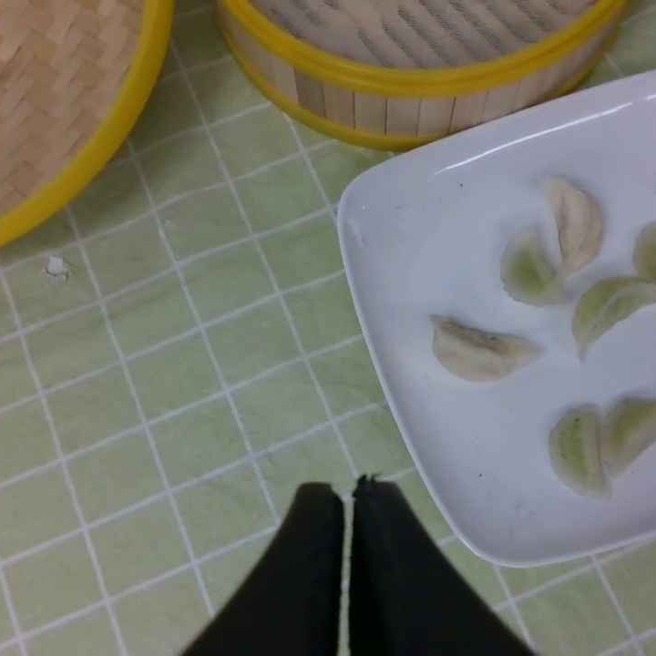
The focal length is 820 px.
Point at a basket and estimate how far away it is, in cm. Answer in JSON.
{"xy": [392, 71], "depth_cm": 42.3}
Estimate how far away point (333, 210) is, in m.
0.48
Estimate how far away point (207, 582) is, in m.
0.42
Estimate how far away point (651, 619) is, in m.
0.41
